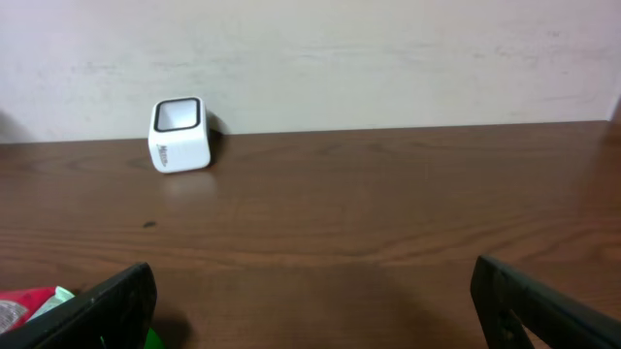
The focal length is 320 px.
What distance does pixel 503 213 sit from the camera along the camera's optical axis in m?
0.365

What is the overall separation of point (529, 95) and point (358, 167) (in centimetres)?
34.7

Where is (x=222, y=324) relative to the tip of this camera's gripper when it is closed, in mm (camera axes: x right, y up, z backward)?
(-72, -93, -170)

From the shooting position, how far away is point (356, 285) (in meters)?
0.291

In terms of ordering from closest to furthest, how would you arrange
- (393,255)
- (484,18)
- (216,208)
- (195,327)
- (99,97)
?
(195,327)
(393,255)
(216,208)
(484,18)
(99,97)

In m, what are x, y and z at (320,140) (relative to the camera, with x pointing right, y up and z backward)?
(0.023, 0.060, -0.568)

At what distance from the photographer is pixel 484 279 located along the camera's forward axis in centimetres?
9.0

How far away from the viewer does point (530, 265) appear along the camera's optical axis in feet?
0.978

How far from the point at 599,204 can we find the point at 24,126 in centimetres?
95.5

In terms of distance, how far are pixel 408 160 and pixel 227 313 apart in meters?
0.341

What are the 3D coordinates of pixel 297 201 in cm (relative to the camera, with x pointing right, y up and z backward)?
(-1.3, -3.7, -41.2)

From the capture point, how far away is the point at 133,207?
1.376 feet

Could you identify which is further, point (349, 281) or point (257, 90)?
point (257, 90)

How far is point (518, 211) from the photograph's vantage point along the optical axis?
0.366 m

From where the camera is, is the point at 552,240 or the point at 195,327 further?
the point at 552,240

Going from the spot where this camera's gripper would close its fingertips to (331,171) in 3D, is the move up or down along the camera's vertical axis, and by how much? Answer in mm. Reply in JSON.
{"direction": "up", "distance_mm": 38}

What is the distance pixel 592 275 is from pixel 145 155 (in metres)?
0.623

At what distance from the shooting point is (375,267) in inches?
12.13

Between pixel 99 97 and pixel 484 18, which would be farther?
pixel 99 97

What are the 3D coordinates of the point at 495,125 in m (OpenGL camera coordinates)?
(0.346, 0.088, -0.577)

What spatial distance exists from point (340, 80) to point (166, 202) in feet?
1.127

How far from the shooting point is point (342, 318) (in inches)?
10.34

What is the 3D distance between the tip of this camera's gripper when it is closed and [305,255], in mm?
238

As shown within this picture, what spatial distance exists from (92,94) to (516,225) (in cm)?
70.7

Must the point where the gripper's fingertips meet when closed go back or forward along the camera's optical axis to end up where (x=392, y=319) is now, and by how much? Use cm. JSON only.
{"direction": "forward", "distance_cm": 16.4}

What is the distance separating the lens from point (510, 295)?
0.256ft

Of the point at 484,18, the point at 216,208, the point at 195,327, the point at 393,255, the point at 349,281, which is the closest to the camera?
the point at 195,327
